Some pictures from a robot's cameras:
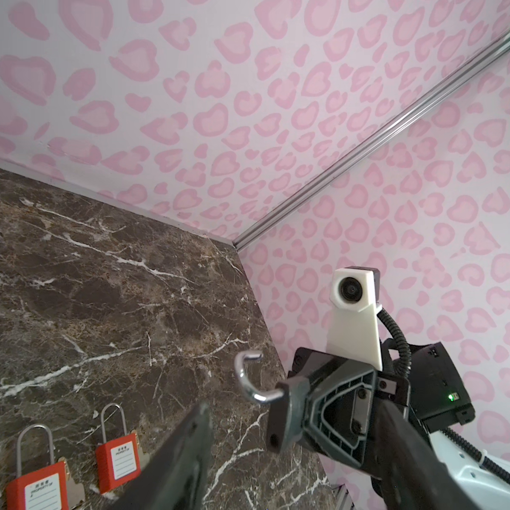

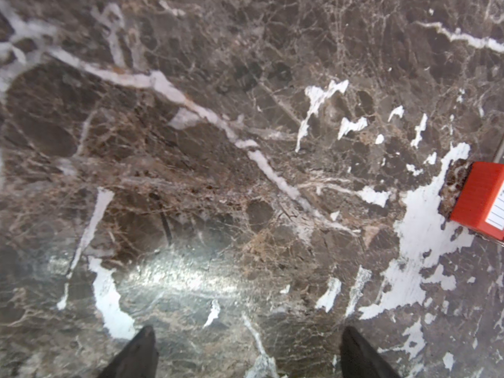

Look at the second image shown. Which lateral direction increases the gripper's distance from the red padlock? left
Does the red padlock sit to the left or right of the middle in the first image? left
